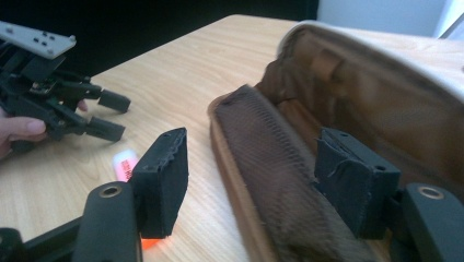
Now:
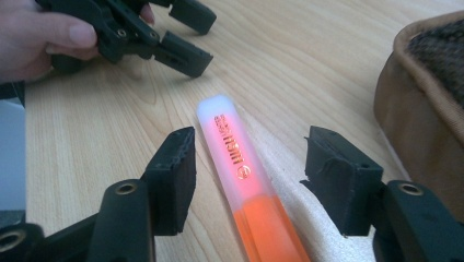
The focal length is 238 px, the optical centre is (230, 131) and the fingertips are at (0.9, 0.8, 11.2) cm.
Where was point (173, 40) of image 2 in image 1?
[96, 121]
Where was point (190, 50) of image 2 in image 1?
[108, 126]
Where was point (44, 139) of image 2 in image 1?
[5, 199]
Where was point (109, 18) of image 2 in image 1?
[53, 115]
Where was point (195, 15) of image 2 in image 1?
[115, 102]
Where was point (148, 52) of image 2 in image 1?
[81, 131]
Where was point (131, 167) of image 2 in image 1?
[71, 203]
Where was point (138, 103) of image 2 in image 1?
[77, 163]
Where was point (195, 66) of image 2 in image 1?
[113, 134]
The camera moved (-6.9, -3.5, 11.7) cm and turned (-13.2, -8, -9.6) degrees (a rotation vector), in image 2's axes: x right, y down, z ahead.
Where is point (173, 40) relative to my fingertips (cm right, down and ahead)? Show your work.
Same point in image 1: (96, 121)
Lens distortion: small
With the camera's turn undone = (96, 121) rotated by (13.2, 8, 9.6) degrees = (140, 48)
Parallax in x = 140 - 173 = -33 px
Pixels from centre = 140 - 230 = -90 px
Depth = (focal length × move right - pixels from centre × move ahead) / parallax = (238 × (-6.9) - (-90) × 11.7) / (-33) = (-1642.2 - (-1053)) / (-33) = -589.2 / (-33) = 17.9 cm
Right of the camera = (x - centre x) × depth / focal length = (173 - 230) × 17.9 / 238 = -4.3 cm
Down from the camera = (y - centre y) × depth / focal length = (40 - 131) × 17.9 / 238 = -6.8 cm
From the fingertips = (right, down, depth) - fingertips = (-4.3, -6.8, 17.9) - (0.9, 0.8, 11.2) = (-5.2, -7.6, 6.7) cm
If I closed now, would that point be between the fingertips? no
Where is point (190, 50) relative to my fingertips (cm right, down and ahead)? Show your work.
Same point in image 1: (108, 126)
Lens distortion: small
With the camera's turn undone = (108, 126) rotated by (13.2, 8, 9.6) degrees = (150, 54)
Parallax in x = 150 - 190 = -40 px
Pixels from centre = 150 - 230 = -80 px
Depth = (focal length × move right - pixels from centre × move ahead) / parallax = (238 × (-6.9) - (-80) × 11.7) / (-40) = (-1642.2 - (-936)) / (-40) = -706.2 / (-40) = 17.7 cm
Right of the camera = (x - centre x) × depth / focal length = (190 - 230) × 17.7 / 238 = -3.0 cm
Down from the camera = (y - centre y) × depth / focal length = (50 - 131) × 17.7 / 238 = -6.0 cm
From the fingertips = (right, down, depth) - fingertips = (-3.0, -6.0, 17.7) - (0.9, 0.8, 11.2) = (-3.9, -6.8, 6.5) cm
If I closed now, would that point be between the fingertips? no
